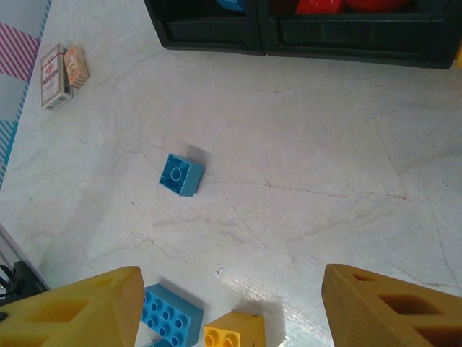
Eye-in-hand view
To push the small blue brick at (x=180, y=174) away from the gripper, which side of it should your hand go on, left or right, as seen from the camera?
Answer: right
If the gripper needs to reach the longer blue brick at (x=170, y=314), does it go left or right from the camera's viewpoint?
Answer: left
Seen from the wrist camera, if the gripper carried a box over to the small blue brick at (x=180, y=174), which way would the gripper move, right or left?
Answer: left
